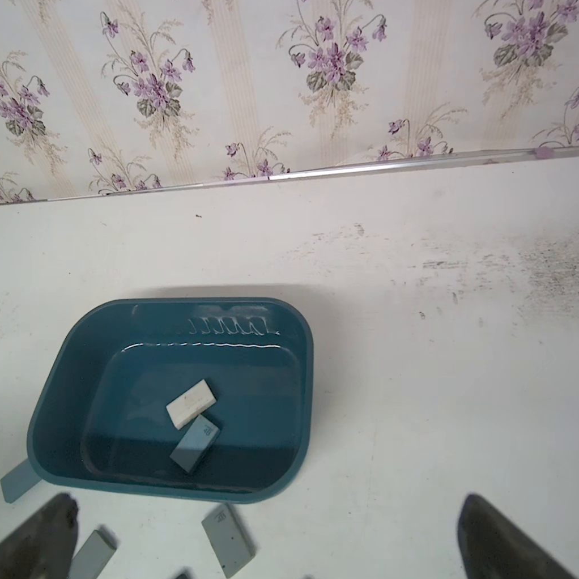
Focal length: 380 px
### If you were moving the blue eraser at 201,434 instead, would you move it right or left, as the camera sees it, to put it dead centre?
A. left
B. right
B

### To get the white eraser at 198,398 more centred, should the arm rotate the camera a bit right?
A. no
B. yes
A

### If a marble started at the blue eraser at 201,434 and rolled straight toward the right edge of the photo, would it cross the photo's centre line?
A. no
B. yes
B

